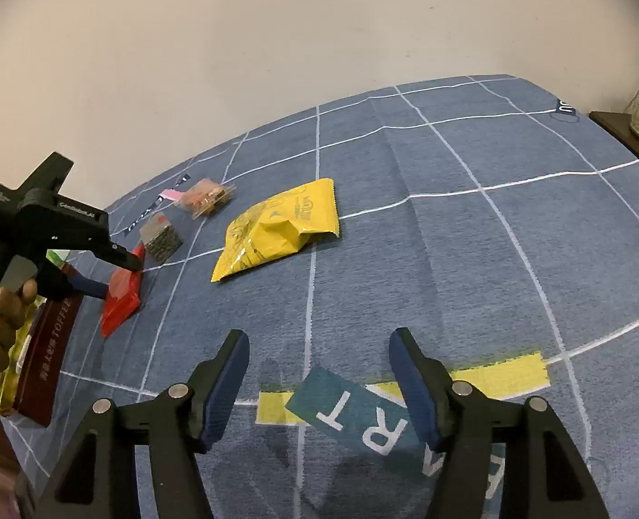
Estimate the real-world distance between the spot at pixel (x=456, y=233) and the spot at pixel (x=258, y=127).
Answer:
The distance is about 0.39 meters.
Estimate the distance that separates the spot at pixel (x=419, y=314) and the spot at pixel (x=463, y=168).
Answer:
0.13 meters or so.
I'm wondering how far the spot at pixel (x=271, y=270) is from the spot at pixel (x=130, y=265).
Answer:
I'd say 0.15 meters.
